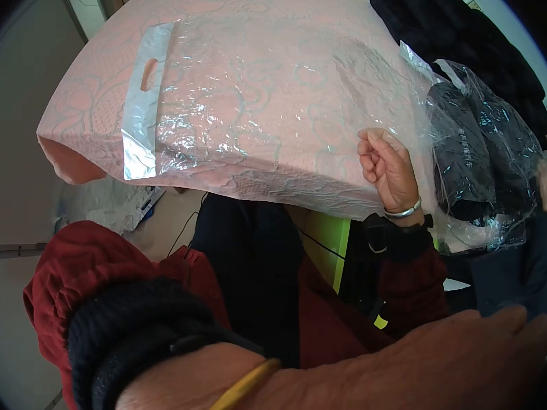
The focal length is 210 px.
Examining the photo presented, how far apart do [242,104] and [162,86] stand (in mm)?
119

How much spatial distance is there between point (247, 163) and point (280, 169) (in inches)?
1.77

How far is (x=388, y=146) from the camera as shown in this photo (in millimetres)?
231

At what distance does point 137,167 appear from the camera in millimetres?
217

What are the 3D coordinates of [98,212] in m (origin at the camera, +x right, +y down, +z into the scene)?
(-0.806, 0.025, 0.721)

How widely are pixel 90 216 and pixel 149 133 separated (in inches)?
35.36

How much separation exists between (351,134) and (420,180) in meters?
0.178

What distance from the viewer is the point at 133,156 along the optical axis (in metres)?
0.215

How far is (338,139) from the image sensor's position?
28.7cm

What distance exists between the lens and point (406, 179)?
0.741 feet

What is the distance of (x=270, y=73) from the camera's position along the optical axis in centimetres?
27.6

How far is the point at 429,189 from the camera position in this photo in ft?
1.089

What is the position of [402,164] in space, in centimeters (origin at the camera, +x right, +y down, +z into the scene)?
(16.5, -5.3, 22.8)

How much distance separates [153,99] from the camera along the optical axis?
21.8 centimetres

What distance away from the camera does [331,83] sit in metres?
0.304

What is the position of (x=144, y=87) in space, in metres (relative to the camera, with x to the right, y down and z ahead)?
(-0.178, -0.169, 0.220)
